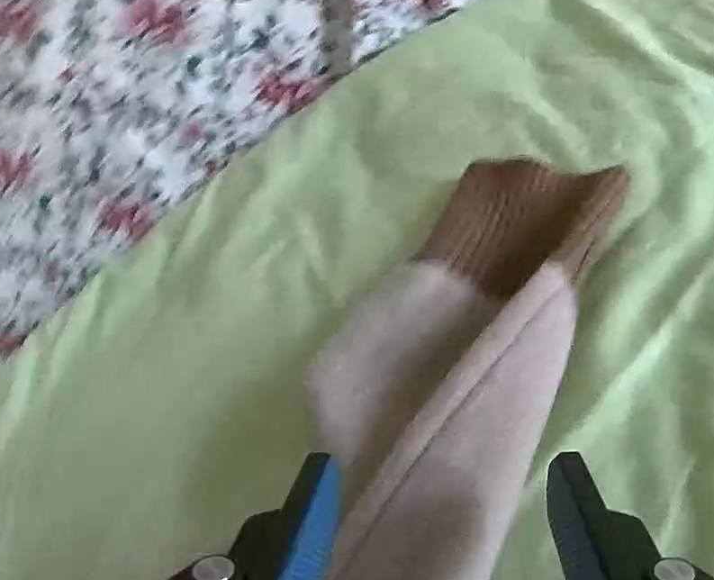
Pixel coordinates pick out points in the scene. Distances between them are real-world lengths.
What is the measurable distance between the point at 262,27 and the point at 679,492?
460 millimetres

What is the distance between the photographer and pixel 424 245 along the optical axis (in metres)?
0.242

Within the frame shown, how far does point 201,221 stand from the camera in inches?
14.04

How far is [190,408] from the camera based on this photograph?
26.6 cm

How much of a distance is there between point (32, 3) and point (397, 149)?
34.2cm

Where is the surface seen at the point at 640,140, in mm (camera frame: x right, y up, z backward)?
(140, 79, -247)

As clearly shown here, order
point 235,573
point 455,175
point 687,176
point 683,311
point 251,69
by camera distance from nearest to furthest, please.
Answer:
point 235,573
point 683,311
point 687,176
point 455,175
point 251,69

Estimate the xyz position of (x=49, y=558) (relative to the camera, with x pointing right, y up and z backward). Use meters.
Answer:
(-0.187, -0.149, -0.261)

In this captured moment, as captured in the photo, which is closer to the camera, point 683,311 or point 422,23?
point 683,311

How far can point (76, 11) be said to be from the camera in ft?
1.248

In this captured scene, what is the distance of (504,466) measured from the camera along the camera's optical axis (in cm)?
15.5

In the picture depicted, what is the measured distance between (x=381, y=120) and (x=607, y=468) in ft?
0.832

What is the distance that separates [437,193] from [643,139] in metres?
0.111

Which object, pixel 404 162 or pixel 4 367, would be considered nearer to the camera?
pixel 404 162

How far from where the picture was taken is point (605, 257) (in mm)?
213

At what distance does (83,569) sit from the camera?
0.244 m

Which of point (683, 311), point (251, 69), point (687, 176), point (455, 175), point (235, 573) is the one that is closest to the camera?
point (235, 573)

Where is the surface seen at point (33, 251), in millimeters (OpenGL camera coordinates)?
(-285, 38, -427)

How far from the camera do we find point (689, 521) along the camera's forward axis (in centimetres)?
13.5

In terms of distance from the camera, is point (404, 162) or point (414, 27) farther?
point (414, 27)

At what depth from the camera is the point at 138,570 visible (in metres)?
0.227

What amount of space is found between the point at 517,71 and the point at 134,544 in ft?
1.131

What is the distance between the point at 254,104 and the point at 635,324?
336mm
